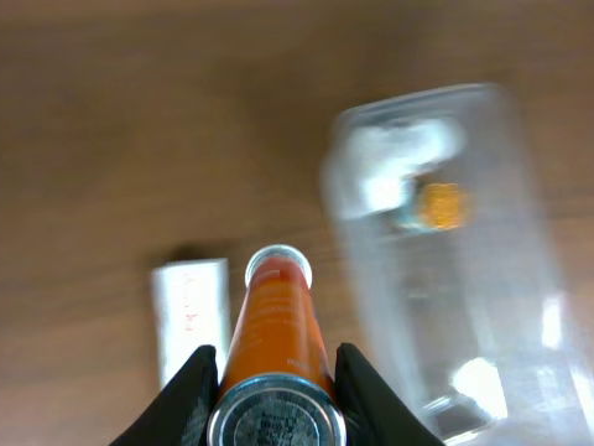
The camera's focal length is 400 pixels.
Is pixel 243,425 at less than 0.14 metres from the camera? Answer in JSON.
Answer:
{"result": true}
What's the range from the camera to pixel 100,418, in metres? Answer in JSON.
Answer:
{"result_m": 0.331}
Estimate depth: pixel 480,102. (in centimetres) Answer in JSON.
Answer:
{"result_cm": 42.2}
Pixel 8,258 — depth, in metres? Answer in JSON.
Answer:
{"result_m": 0.329}
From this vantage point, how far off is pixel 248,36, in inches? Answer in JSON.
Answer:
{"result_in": 15.1}
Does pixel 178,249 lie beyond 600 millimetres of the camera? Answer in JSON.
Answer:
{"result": false}
